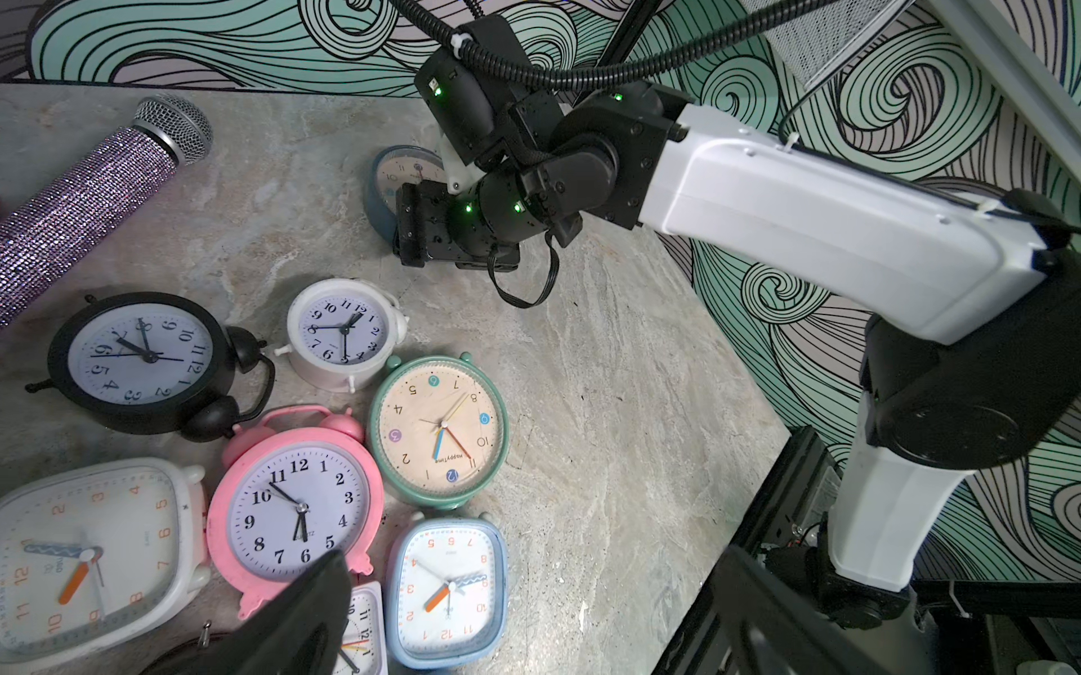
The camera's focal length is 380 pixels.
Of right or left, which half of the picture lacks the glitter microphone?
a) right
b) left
a) right
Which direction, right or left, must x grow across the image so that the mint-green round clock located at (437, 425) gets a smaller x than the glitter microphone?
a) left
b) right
a) left
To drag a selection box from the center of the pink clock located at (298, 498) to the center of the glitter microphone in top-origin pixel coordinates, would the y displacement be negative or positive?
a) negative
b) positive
a) negative
